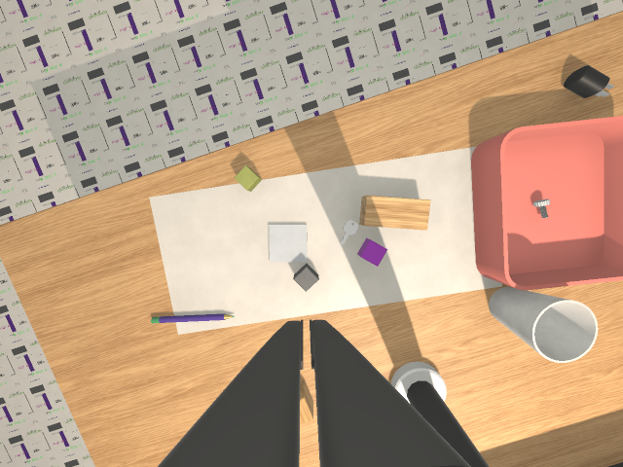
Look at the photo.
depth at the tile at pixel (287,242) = 0.396 m.
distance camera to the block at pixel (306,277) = 0.377 m.
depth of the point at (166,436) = 0.432 m.
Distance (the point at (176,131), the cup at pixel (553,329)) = 1.286 m.
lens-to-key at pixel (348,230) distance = 0.396 m.
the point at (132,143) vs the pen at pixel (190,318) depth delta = 0.619 m.
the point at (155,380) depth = 0.423 m.
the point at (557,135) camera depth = 0.383 m.
